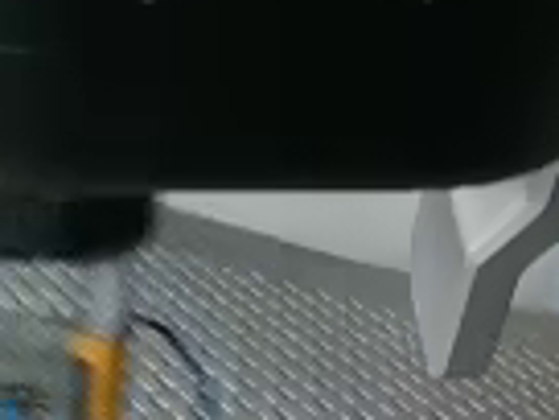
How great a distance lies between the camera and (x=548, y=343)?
0.739m

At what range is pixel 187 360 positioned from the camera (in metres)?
0.613

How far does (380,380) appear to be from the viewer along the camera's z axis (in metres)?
0.645

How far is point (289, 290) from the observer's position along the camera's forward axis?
2.343 ft

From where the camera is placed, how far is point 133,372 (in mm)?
588

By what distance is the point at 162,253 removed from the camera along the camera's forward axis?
2.340ft

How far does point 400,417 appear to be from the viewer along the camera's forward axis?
2.031ft

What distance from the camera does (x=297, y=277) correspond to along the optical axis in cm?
73.1

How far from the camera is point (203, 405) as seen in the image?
22.85 inches
